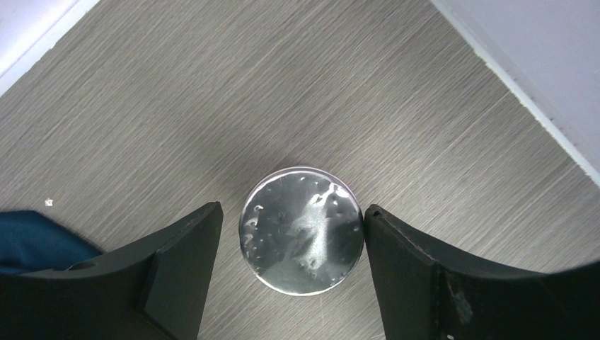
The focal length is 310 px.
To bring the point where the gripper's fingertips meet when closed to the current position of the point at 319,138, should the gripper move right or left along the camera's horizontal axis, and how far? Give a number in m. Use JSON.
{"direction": "right", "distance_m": 0.024}

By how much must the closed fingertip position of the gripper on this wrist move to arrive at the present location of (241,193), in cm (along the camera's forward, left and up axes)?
(13.7, 4.8, -0.1)

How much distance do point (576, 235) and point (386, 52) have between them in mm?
241

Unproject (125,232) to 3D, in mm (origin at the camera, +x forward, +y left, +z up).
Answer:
(291, 163, -56)

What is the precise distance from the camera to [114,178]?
290mm

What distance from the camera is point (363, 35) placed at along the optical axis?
0.918ft

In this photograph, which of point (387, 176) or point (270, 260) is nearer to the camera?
point (270, 260)

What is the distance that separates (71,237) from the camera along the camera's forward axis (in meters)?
0.285

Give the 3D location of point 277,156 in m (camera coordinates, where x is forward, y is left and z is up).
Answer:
(0.285, 0.018, 0.016)

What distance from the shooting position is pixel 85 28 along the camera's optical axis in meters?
0.287

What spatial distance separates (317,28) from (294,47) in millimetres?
27

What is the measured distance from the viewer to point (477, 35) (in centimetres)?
27.6

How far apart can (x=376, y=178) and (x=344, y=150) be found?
0.039 metres

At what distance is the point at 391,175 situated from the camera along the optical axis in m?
0.282

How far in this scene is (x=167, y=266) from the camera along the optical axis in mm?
91

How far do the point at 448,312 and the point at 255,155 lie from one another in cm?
23.3

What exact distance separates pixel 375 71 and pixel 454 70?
7.2 centimetres

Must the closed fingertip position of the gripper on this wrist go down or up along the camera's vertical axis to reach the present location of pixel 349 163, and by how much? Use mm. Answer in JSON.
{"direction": "up", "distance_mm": 27}

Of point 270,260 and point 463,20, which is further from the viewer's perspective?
point 463,20

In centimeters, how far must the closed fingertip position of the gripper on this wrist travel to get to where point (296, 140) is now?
14.3

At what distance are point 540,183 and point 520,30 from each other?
13.6 centimetres

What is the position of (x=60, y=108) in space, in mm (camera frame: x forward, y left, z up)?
(290, 226, 63)

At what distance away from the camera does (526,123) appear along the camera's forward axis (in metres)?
0.277

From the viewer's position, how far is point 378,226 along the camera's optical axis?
0.415 feet

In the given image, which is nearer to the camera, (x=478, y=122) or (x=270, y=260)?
(x=270, y=260)
